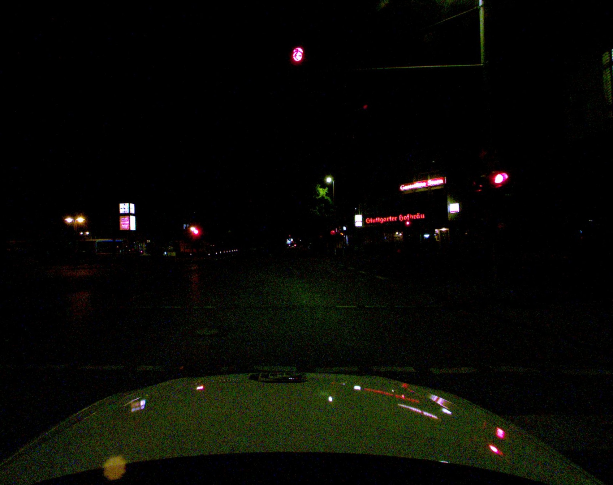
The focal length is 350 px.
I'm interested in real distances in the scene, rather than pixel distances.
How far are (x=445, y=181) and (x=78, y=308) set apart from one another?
3270 cm

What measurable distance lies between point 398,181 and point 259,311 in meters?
33.4

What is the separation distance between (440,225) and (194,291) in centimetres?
3161

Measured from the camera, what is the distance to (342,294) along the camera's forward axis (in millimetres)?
10284

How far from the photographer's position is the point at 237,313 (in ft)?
24.5

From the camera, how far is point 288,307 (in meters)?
8.16

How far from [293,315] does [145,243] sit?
1967 inches

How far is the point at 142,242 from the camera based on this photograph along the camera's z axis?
2080 inches

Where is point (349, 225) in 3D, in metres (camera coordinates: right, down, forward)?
(6.21, -2.50, 52.09)

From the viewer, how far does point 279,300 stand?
9.04 meters

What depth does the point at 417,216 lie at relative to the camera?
36.4 m

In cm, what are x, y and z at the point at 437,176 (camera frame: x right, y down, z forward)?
(1250, -630, 3510)

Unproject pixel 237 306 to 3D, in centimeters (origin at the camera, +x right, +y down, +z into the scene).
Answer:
(-165, 151, 824)

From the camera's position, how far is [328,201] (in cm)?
3969

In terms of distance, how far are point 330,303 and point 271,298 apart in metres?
1.67

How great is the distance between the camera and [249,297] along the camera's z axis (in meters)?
9.76

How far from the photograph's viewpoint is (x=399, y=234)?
4091 cm

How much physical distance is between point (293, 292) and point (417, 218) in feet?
93.7
